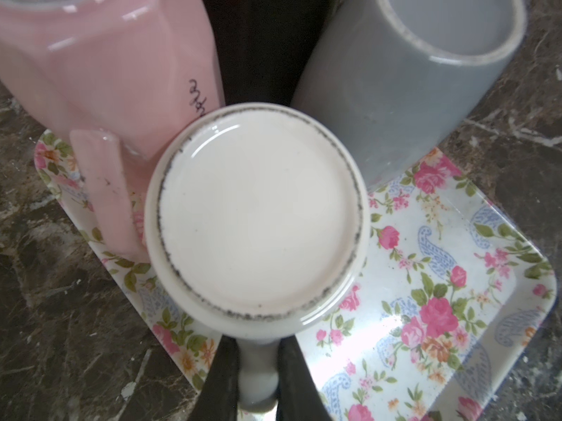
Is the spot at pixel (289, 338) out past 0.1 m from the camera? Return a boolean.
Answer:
false
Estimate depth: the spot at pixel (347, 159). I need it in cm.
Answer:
It's roughly 8.7 cm from the lens.
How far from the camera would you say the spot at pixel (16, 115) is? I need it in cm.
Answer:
Approximately 15.1 cm.
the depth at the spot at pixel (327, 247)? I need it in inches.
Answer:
Roughly 3.1 in from the viewpoint.
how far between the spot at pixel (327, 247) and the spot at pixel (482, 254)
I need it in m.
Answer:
Just about 0.167 m.
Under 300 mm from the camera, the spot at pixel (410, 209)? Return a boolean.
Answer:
true
